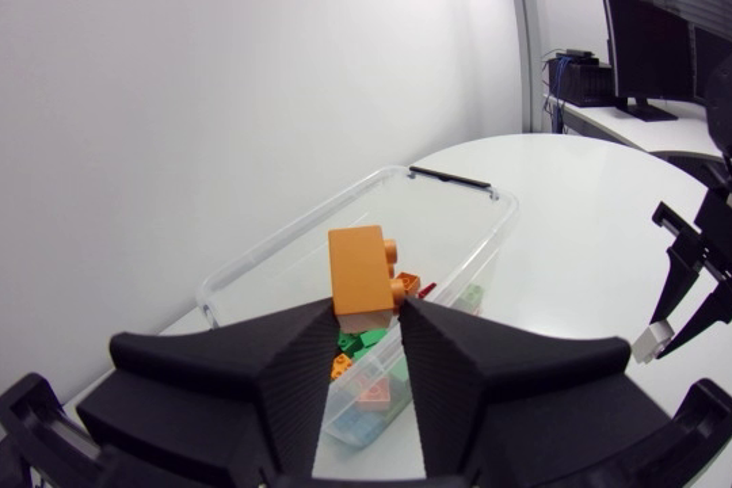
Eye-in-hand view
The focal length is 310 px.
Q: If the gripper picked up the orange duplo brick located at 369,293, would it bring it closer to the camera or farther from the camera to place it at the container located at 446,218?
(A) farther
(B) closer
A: (A) farther
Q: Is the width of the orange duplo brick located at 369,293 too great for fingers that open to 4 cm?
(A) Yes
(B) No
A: (B) No
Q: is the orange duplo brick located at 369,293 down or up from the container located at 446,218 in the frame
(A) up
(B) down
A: (B) down
